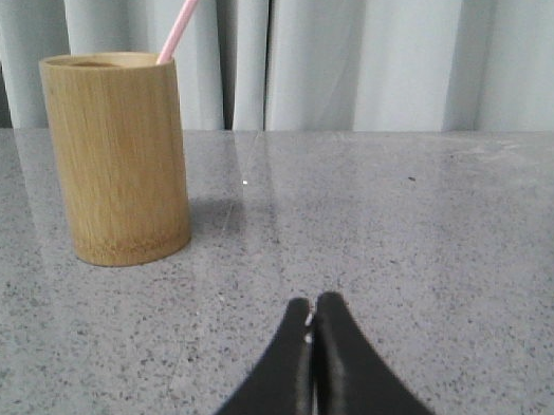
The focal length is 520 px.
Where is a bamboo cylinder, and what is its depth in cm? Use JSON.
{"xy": [115, 156], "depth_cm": 31.3}
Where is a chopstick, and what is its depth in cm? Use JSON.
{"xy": [190, 0], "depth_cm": 33.2}
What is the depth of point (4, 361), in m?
0.26
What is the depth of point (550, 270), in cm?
34.4
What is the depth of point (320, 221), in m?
0.41
